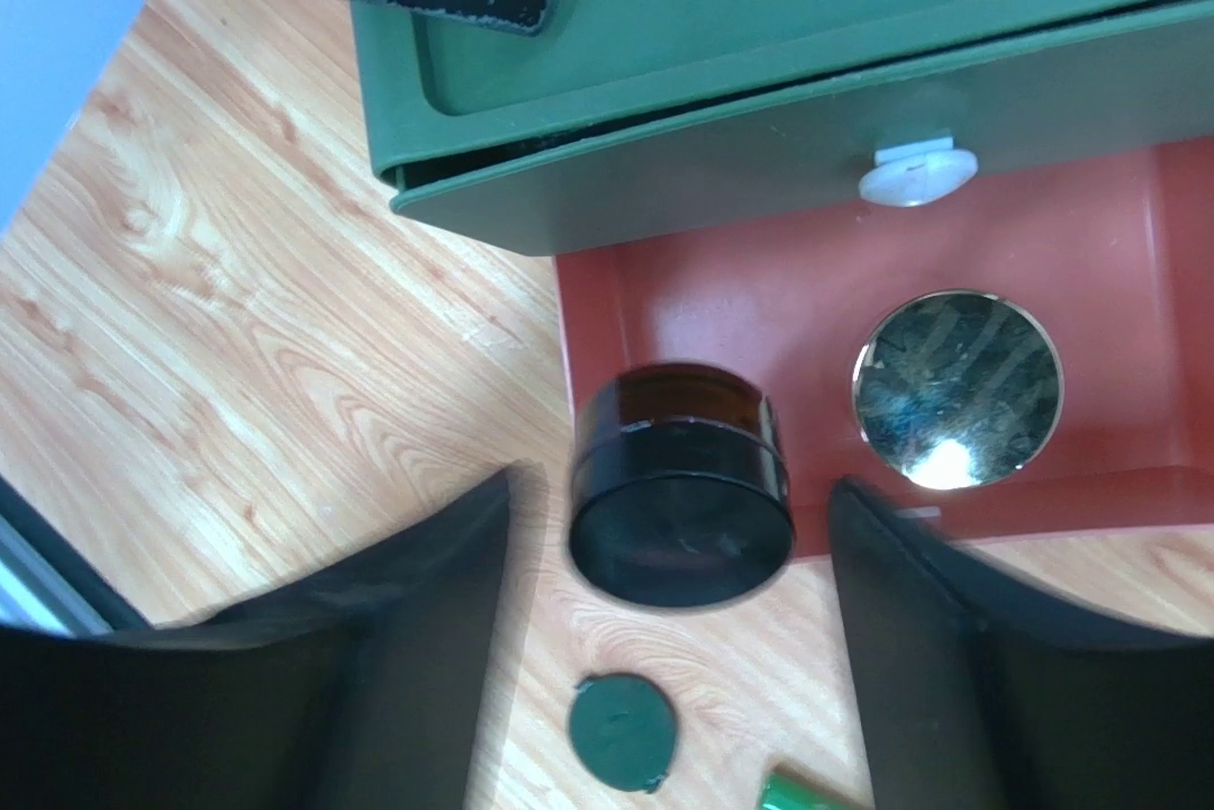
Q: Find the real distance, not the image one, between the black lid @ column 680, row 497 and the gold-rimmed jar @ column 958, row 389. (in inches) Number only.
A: 4.4
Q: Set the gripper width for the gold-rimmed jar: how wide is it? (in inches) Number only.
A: 2.2
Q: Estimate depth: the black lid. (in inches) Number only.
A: 4.8
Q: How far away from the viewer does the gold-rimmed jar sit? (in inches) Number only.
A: 7.9
